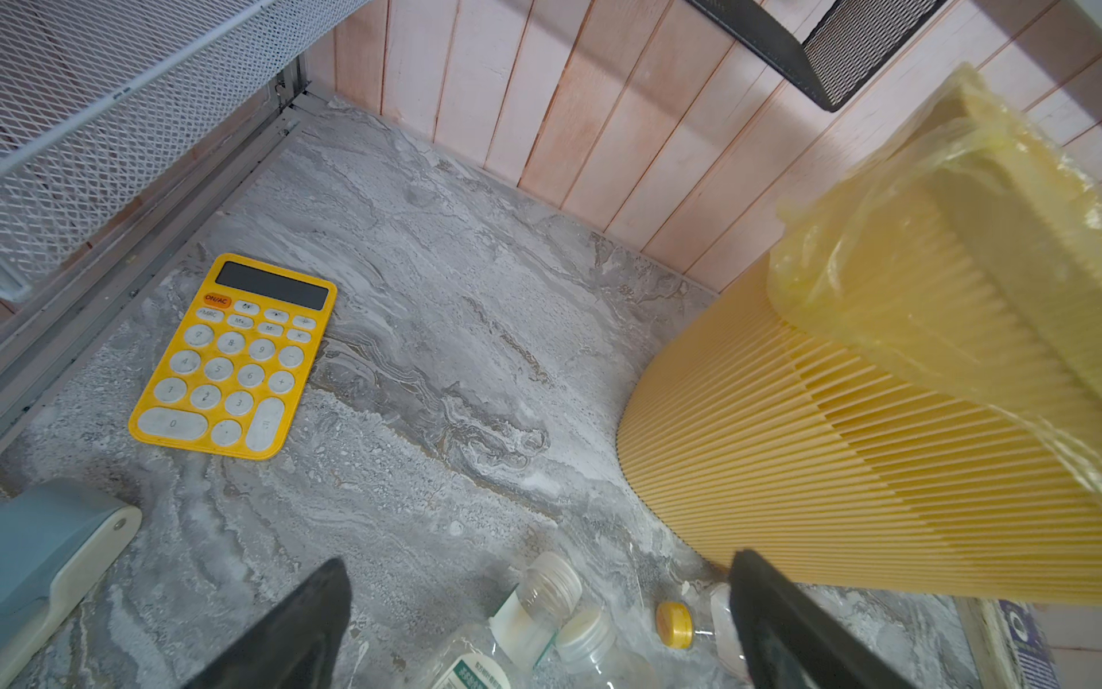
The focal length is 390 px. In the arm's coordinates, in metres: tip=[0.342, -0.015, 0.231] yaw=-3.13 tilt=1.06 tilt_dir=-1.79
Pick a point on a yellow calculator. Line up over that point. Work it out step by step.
Yellow calculator: pixel (224, 391)
Spot straight below the gripper: (417, 599)
Offset right in the image: about -0.149 m
Offset up in the image: about 0.117 m
Image right, in the arm's axes = (cos(yaw), sin(yaw)) = (cos(-3.13), sin(-3.13)) = (-1.000, -0.012)
Image up, in the arm's axes = (-sin(yaw), cos(yaw)) = (0.012, -1.000)
Move = offset right * image right + offset up * image up = -0.149 * (-1.000, -0.012) + 0.117 * (0.012, -1.000) = (0.150, -0.115) m
New position = tip + move = (0.342, -0.015) + (0.150, -0.115) = (0.492, -0.130) m
Distance to move = sqrt(0.150^2 + (-0.115)^2) = 0.189 m
Lined up already (within 0.02 m)? 0.189 >= 0.02, so no
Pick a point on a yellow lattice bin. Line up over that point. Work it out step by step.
Yellow lattice bin: pixel (798, 448)
Spot straight below the gripper: (417, 599)
Offset right in the image: about 0.186 m
Offset up in the image: about 0.067 m
Image right, in the arm's axes = (cos(yaw), sin(yaw)) = (cos(-3.13), sin(-3.13)) = (-1.000, -0.012)
Image up, in the arm's axes = (-sin(yaw), cos(yaw)) = (0.012, -1.000)
Move = offset right * image right + offset up * image up = 0.186 * (-1.000, -0.012) + 0.067 * (0.012, -1.000) = (-0.185, -0.069) m
New position = tip + move = (0.342, -0.015) + (-0.185, -0.069) = (0.157, -0.084) m
Distance to move = sqrt((-0.185)^2 + (-0.069)^2) = 0.197 m
Lined up already (within 0.02 m)? 0.197 >= 0.02, so no
